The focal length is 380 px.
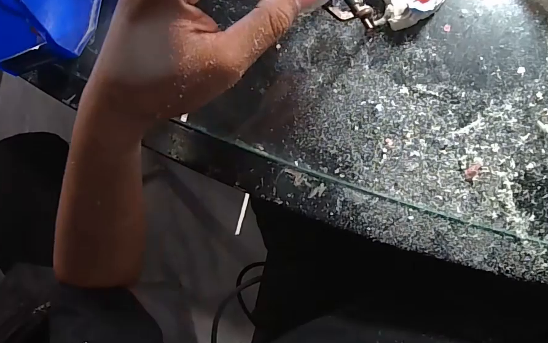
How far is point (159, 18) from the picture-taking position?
0.136 m

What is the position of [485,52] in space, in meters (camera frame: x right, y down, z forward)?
(0.156, -0.089, 0.240)

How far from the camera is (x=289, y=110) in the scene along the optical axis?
28.8 cm

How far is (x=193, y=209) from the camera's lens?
117.7 cm

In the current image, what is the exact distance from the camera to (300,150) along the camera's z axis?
28.5cm

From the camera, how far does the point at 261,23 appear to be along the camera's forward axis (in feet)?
0.520

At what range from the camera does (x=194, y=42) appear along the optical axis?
15.3cm

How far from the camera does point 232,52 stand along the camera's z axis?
15.7 centimetres

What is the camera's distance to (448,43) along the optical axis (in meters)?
0.250

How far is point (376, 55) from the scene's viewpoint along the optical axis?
268 mm
